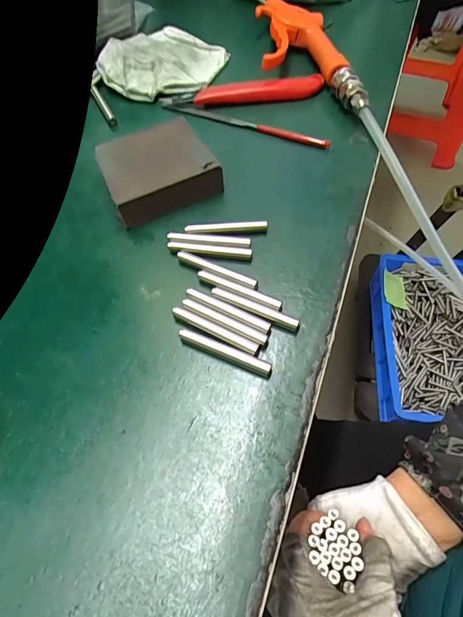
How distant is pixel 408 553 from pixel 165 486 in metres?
0.20

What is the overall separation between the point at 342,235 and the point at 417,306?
0.76 meters

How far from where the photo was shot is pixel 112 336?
0.23 metres

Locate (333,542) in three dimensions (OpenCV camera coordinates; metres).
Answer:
(0.072, 0.165, 0.263)

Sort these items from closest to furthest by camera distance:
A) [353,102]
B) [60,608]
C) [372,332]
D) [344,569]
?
[60,608]
[344,569]
[353,102]
[372,332]

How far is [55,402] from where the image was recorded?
21.1 centimetres

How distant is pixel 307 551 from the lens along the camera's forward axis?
0.26 meters

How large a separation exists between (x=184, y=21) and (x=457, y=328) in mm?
836

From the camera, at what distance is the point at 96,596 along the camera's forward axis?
167 millimetres

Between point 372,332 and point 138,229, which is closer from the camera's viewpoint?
point 138,229

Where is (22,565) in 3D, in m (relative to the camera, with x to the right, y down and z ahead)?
(-0.097, 0.119, 0.173)

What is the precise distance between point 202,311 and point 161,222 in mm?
85

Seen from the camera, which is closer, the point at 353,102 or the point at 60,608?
the point at 60,608

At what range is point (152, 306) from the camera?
9.39 inches

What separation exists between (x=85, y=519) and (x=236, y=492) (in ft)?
0.24

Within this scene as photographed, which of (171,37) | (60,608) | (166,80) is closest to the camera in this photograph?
(60,608)

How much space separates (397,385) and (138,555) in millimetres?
781

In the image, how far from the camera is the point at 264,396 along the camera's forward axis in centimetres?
20.7

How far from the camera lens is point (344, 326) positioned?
960mm

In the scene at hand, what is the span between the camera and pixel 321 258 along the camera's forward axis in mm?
252

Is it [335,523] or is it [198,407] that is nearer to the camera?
[198,407]

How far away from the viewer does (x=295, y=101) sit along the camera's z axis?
34.3 cm

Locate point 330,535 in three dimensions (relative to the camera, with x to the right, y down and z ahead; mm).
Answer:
(70, 161, 265)
